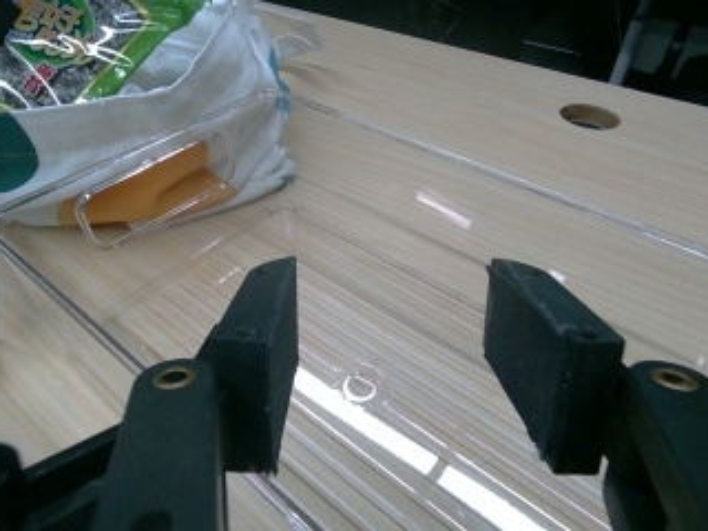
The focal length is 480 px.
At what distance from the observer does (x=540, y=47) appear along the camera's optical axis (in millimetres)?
1960

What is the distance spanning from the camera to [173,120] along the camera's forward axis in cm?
23.5

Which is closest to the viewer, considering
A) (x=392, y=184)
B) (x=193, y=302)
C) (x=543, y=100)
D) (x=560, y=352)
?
(x=560, y=352)

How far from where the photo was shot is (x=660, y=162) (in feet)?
1.17

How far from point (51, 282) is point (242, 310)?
23.4cm

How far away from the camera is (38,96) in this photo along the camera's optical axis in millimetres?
263

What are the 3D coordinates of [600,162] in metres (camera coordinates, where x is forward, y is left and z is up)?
(0.358, -0.184, 0.077)

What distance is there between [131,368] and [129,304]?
43 mm

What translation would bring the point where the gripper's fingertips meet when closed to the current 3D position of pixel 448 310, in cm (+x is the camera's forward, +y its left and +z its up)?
(13.6, -4.0, -1.7)

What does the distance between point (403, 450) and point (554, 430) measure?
12.9 cm

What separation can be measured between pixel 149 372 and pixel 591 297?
244 millimetres

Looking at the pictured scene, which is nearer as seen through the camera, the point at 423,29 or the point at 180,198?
the point at 180,198

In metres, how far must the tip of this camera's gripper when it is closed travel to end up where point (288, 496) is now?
0.11

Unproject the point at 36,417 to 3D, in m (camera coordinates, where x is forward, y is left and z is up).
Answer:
(0.203, 0.136, -0.065)

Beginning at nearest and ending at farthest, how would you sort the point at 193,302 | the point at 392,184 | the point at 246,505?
the point at 246,505 → the point at 193,302 → the point at 392,184

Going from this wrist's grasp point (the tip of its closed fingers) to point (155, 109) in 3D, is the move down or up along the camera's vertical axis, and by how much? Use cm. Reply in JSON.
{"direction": "up", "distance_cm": 8.0}

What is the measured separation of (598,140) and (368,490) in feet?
1.09

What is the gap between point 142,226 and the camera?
29.1 centimetres

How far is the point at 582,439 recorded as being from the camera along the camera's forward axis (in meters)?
0.07

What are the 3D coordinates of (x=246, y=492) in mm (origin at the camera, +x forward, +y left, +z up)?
(181, 40, -86)

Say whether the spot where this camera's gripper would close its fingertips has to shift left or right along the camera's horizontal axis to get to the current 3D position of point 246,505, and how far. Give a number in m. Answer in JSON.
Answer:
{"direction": "left", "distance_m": 0.048}

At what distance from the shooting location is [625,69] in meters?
1.43

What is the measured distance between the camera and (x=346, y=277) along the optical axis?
0.27 m

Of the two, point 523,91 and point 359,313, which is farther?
point 523,91

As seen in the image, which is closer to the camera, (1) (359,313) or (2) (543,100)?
(1) (359,313)

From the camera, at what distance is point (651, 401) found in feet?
0.21

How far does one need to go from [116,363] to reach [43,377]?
32 mm
